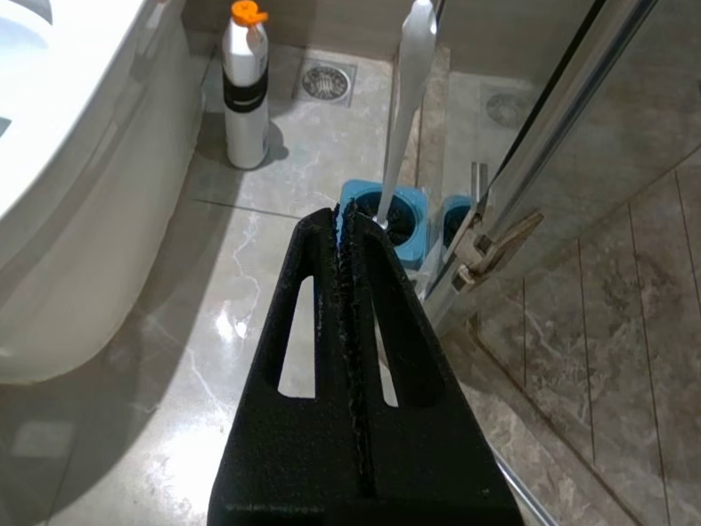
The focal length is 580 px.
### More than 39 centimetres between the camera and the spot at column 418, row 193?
Yes.

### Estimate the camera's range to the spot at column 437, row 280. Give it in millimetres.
593 millimetres.

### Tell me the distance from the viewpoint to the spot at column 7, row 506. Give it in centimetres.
62.3 centimetres.

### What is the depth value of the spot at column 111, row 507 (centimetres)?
63.8 centimetres.

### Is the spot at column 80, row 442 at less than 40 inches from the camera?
Yes.

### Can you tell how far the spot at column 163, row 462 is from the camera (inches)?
26.2 inches.

